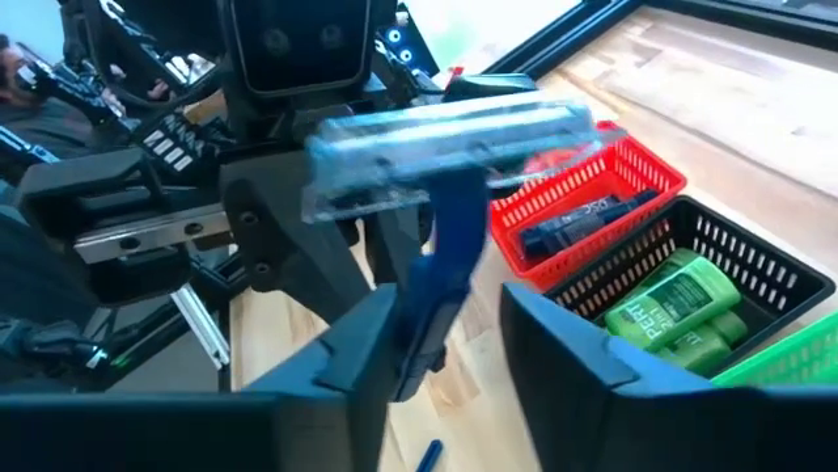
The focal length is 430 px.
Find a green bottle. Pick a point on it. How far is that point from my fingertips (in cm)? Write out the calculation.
Where the fingertips would meet: at (459, 310), depth ≈ 10.9 cm
Green bottle: at (694, 295), depth ≈ 28.4 cm
Forward = object depth - fingertip depth = 28.4 - 10.9 = 17.5 cm
Right of the fingertips ≈ 17.5 cm
Down from the fingertips ≈ 2.1 cm
Total distance = sqrt(forward^2 + right^2 + down^2) = sqrt(17.5^2 + 17.5^2 + 2.1^2) = 24.8 cm
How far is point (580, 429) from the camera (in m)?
0.07
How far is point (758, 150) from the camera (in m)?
0.37
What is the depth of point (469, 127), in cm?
6.9
